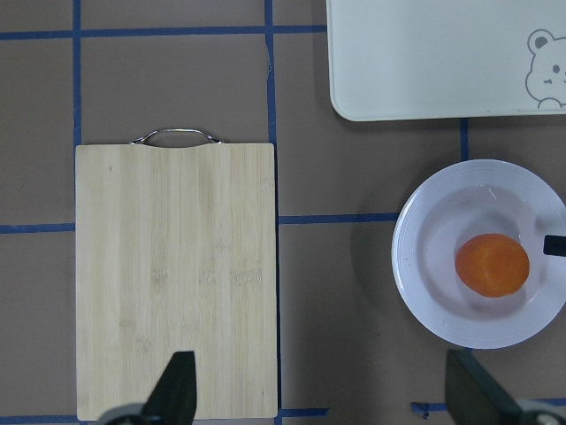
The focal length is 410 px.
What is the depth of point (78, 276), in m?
0.505
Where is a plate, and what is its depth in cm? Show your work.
Location: (478, 197)
Opposite edges: (478, 159), (478, 347)
Size in pixels = 347 - 159 = 188 px
Actual size ≈ 22.3 cm
Distance = focal length × actual size / size in pixels = 410 × 22.3 / 188 = 48.6 cm
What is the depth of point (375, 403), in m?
0.513
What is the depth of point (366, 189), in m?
0.517
